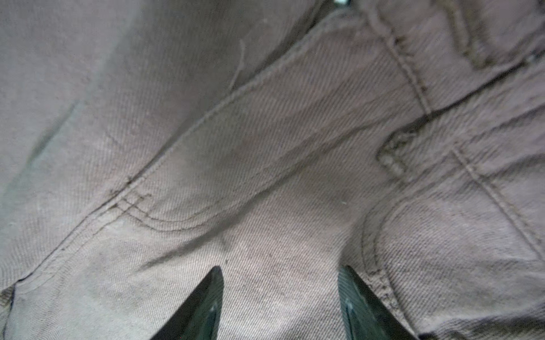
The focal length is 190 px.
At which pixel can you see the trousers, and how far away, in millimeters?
[265, 147], 90 millimeters

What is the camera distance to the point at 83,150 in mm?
104

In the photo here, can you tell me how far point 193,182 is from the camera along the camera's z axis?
4.02 inches

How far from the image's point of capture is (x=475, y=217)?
0.274 ft

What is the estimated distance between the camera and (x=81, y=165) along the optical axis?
10.8cm

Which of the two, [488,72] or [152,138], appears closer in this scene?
[488,72]

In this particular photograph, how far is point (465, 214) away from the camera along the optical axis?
0.084 metres

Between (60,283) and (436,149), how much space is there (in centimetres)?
26.4

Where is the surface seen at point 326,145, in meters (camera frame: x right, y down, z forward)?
(0.021, -0.009, 0.085)

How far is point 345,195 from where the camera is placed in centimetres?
9.2

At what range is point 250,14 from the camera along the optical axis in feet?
0.238

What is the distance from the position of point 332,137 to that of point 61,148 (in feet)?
0.479

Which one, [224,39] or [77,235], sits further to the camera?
[77,235]

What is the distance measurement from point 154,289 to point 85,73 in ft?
0.436

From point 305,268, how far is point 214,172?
0.074 metres

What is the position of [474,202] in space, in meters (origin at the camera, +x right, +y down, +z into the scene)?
(0.083, 0.014, 0.081)

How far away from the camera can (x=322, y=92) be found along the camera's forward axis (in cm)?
7.7

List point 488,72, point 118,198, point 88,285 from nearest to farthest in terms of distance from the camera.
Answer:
point 488,72 → point 118,198 → point 88,285
